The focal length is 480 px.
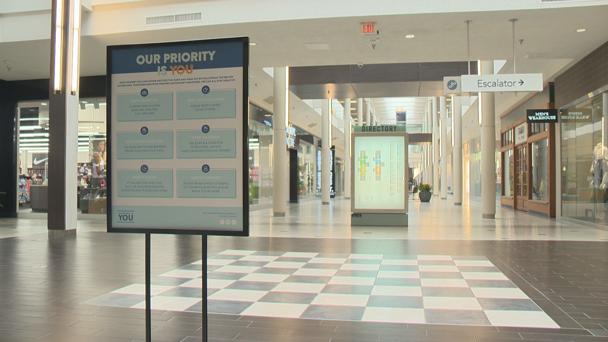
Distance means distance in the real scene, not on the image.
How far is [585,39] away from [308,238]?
665 centimetres

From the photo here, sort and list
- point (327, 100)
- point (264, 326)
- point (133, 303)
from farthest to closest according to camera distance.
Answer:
point (327, 100), point (133, 303), point (264, 326)

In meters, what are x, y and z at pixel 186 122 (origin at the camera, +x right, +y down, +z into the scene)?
(-0.64, -0.26, 2.62)

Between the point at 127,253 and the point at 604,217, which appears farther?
the point at 604,217

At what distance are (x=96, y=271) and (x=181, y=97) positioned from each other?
391cm

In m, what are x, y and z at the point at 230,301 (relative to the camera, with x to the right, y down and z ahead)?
(-0.65, 1.15, 4.23)

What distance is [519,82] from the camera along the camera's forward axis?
8797 mm

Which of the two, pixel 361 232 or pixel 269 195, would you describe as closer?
pixel 361 232

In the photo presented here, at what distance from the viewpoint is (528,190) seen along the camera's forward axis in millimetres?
16328

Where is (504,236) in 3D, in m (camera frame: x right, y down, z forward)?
(3.87, 1.25, 9.28)

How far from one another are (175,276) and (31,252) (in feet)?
11.0

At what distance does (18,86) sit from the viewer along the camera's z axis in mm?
14320

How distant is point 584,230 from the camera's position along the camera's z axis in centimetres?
1020

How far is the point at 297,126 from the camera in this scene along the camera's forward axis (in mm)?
25281

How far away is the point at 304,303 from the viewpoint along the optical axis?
4.18 metres

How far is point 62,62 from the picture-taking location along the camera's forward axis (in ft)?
30.1

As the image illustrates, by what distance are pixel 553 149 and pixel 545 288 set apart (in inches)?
400

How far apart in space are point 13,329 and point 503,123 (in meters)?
20.6

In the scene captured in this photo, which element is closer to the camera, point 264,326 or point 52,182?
point 264,326

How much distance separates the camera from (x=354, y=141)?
1218 centimetres

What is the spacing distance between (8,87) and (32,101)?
81cm

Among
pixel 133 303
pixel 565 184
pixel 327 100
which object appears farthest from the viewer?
pixel 327 100

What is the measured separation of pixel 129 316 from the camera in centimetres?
380
